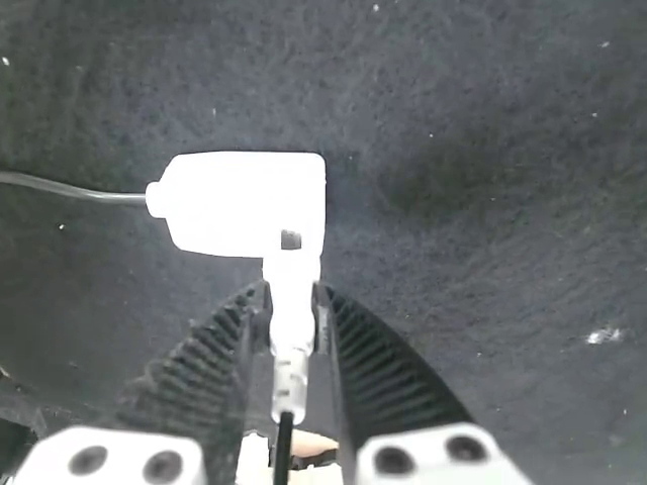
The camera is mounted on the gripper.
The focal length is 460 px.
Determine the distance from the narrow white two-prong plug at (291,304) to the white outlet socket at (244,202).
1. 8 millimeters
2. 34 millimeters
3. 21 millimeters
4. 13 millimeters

2. 34 millimeters

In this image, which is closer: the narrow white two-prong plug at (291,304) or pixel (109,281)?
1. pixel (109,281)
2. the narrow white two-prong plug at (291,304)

2. the narrow white two-prong plug at (291,304)

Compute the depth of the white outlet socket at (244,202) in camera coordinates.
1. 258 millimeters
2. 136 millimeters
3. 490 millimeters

2. 136 millimeters

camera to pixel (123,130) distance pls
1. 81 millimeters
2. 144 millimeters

2. 144 millimeters

